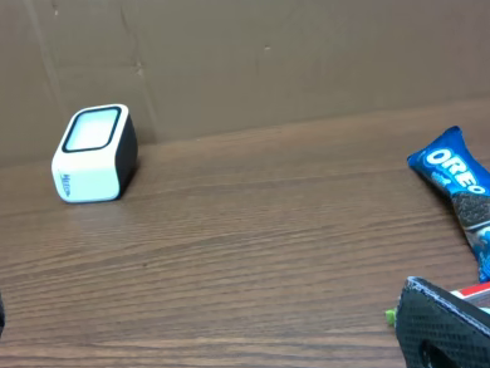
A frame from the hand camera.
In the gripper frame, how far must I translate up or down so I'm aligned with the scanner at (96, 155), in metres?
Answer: Down by 0.152 m
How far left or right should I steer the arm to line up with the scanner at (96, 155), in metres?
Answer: Left by 0.132 m
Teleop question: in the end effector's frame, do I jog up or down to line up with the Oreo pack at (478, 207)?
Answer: Down
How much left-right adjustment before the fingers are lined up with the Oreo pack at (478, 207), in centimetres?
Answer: Right by 22.2 cm
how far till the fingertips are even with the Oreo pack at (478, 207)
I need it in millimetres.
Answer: 204 mm
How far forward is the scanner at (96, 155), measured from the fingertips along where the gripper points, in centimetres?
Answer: 39.8 cm
